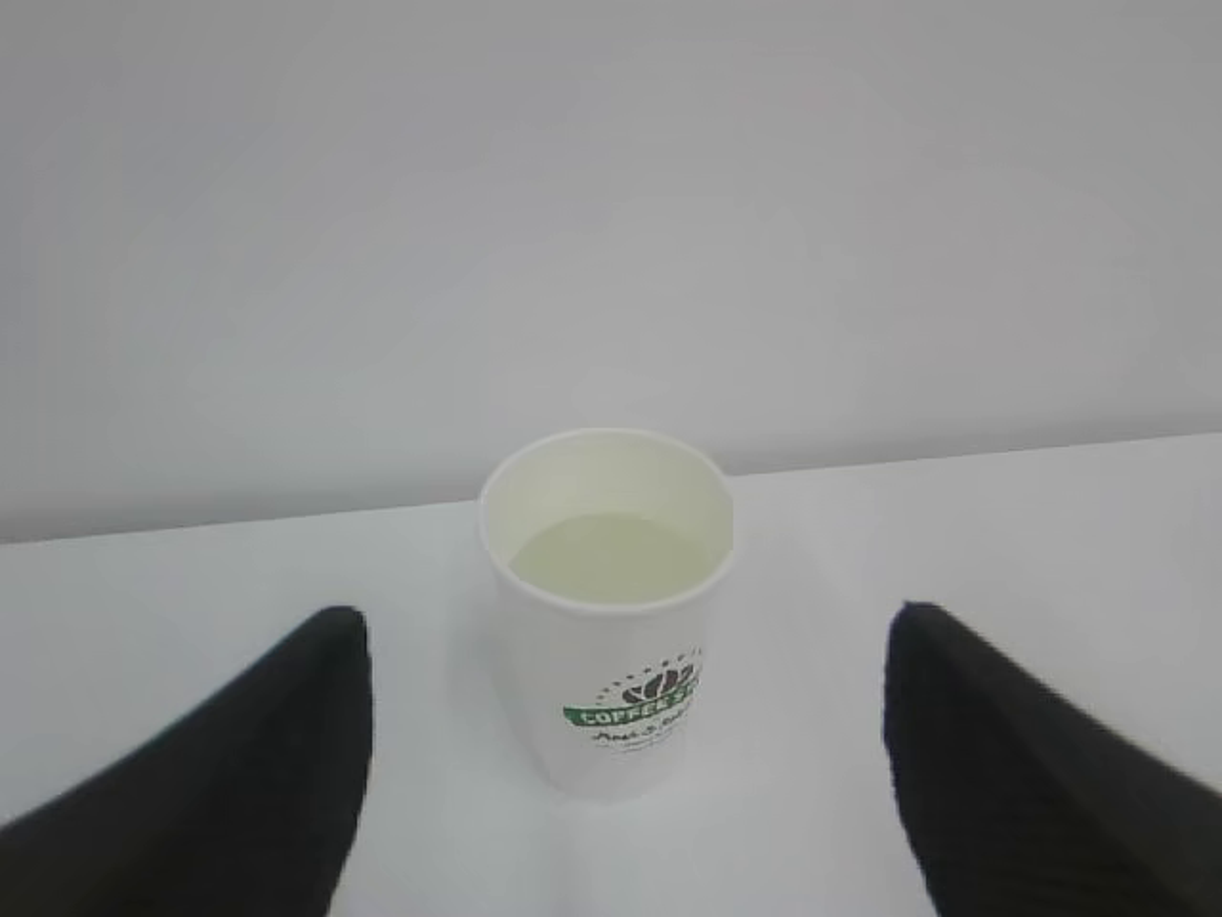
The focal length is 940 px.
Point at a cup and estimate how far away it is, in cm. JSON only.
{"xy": [608, 612], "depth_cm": 26.7}
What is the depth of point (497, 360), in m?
0.459
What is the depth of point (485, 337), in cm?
45.0
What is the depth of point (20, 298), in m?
0.402
